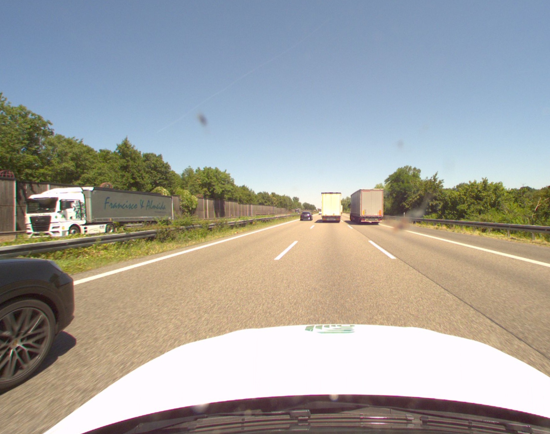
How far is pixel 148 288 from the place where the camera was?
22.5 feet

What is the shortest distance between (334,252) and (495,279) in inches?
230

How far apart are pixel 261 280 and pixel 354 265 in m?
2.82

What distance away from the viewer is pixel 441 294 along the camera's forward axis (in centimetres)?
508

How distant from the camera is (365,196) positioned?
3151 cm

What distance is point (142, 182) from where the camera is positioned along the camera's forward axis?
51.1 meters

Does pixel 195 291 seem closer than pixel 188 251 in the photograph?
Yes

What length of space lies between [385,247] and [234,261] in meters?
6.10

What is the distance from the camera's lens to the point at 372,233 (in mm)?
20012

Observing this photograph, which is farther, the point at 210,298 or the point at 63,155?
the point at 63,155

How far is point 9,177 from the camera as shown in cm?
3237

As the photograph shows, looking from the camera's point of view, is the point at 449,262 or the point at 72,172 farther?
the point at 72,172

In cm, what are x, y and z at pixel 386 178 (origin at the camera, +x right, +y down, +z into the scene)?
(1975, -673, 5125)

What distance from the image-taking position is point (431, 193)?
3506 cm

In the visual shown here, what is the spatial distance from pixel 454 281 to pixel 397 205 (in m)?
46.0

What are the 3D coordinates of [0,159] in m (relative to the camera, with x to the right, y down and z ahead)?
(-24.07, -5.20, 31.88)

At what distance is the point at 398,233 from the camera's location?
61.3 ft

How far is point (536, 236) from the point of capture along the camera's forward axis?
1528 centimetres

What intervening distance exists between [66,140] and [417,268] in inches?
1856

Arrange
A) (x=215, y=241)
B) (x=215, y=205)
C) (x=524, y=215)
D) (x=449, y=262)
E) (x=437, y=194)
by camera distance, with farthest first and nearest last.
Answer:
(x=215, y=205) > (x=437, y=194) > (x=524, y=215) > (x=215, y=241) > (x=449, y=262)

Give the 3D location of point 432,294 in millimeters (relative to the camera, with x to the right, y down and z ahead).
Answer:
(2862, 1392, 5182)

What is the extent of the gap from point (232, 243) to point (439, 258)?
32.2ft

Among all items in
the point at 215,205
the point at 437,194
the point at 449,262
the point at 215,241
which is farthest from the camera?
the point at 215,205
